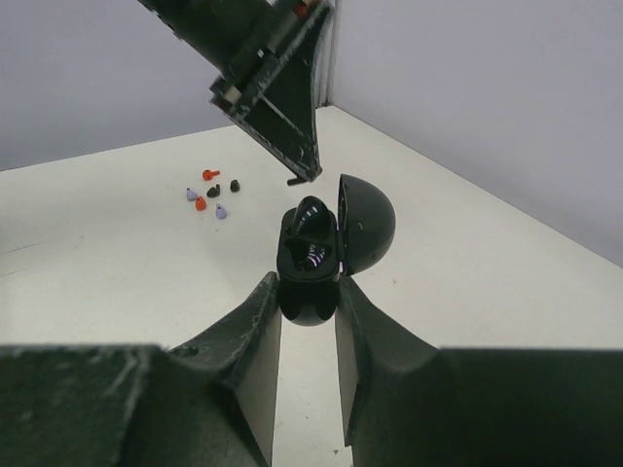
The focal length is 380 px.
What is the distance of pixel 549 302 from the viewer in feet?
1.46

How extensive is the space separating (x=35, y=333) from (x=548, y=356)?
44.1 cm

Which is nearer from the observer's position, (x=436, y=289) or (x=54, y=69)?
(x=436, y=289)

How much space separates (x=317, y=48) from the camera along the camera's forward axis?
10.31 inches

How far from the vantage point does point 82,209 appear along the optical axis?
0.51 metres

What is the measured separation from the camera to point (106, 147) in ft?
2.38

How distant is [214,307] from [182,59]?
0.54 m

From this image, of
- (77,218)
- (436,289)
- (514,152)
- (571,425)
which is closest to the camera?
(571,425)

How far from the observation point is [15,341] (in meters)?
0.35

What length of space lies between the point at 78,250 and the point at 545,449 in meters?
0.52

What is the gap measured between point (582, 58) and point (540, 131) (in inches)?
4.11

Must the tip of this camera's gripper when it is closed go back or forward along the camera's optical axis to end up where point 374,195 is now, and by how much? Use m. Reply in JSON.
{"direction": "back", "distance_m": 0.028}

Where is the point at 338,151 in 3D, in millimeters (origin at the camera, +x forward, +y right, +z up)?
(708, 47, 159)

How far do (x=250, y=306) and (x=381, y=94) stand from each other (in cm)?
77.6

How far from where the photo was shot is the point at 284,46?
24.4 cm

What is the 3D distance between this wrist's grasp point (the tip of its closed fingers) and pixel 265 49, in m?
0.17

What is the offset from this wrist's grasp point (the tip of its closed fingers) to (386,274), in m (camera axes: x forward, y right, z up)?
(0.310, 0.091, -0.029)

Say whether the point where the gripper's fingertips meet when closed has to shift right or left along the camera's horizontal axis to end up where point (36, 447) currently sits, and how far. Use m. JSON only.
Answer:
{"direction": "left", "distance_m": 0.020}

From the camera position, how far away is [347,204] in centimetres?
11.6

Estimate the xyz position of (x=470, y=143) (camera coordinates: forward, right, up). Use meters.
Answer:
(0.663, 0.277, 0.163)

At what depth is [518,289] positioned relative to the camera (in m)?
0.46

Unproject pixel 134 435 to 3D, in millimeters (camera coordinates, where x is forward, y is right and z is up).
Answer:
(33, -16, -18)

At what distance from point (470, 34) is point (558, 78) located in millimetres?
157

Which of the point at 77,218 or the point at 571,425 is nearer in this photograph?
the point at 571,425

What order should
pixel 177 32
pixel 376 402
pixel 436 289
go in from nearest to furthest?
pixel 376 402 → pixel 177 32 → pixel 436 289

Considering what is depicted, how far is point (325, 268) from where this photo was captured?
11.6 cm

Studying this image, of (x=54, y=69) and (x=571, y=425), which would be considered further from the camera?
(x=54, y=69)
